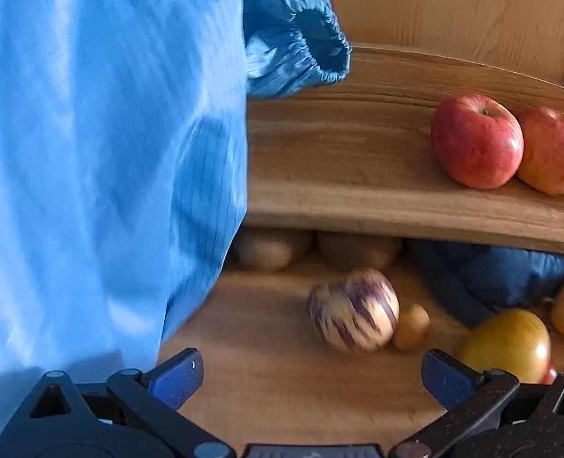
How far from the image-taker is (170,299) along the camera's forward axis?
0.713 feet

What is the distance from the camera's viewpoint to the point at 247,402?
0.611 feet

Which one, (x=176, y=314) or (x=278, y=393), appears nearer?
(x=278, y=393)

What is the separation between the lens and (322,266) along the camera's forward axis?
25.3 centimetres

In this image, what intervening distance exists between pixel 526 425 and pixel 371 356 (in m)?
0.154

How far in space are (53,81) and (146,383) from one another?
11.2cm

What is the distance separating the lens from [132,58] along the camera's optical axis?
0.141m

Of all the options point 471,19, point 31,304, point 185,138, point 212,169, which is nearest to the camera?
point 31,304

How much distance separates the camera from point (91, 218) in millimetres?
138

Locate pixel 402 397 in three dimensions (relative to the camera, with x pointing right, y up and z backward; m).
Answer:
(0.072, -0.101, -0.180)

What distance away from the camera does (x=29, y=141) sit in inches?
3.80

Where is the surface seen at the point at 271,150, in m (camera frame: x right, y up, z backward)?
(-0.008, 0.057, -0.246)

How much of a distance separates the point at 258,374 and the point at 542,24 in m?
0.342

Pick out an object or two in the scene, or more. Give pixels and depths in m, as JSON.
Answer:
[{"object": "purple-striped cream melon", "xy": [353, 311], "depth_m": 0.185}, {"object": "light blue sleeve", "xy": [78, 156], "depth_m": 0.123}, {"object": "round wooden tabletop", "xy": [273, 378], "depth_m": 0.196}, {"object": "small brown fruit", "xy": [411, 328], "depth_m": 0.194}]

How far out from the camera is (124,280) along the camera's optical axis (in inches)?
6.69

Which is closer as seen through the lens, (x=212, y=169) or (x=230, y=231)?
(x=212, y=169)

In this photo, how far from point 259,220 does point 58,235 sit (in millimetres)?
123

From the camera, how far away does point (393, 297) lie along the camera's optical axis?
192mm
